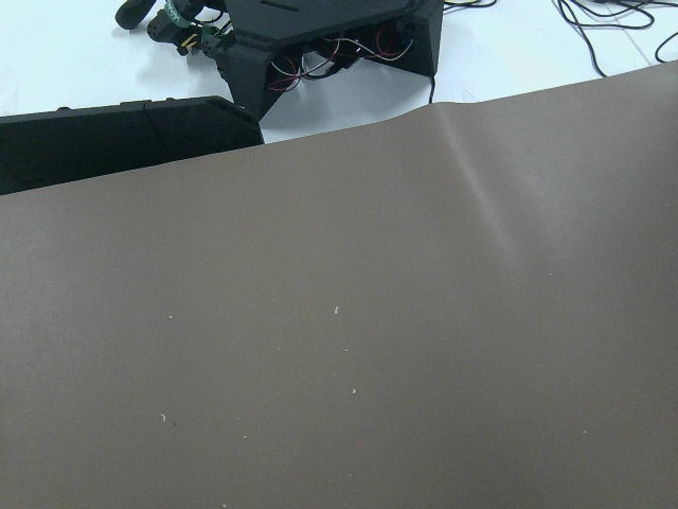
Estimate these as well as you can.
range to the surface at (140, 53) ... 0.758 m
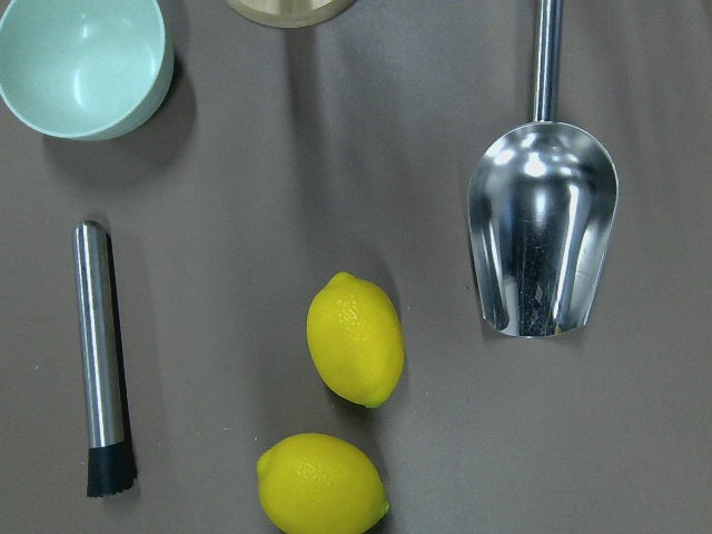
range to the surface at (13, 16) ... 0.382 m
